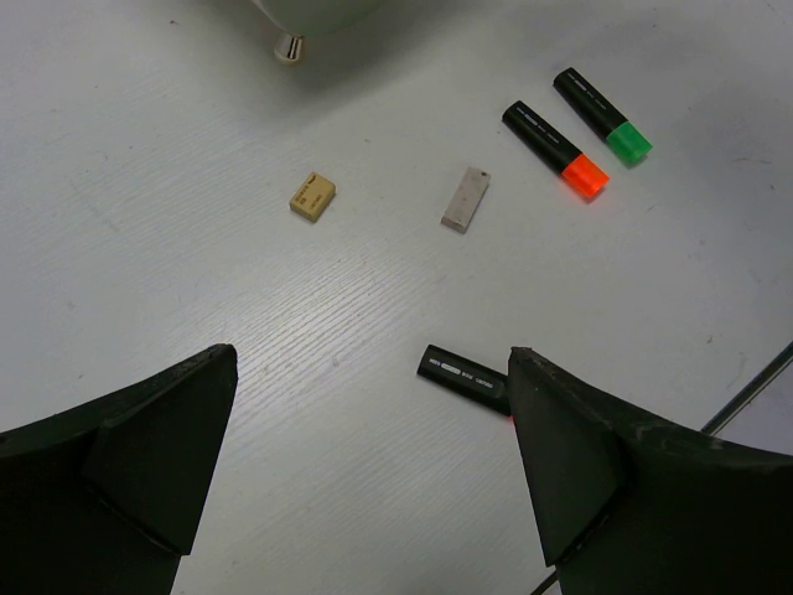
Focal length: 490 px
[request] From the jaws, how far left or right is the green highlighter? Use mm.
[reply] right: 189
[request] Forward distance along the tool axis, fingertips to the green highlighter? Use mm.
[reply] 322
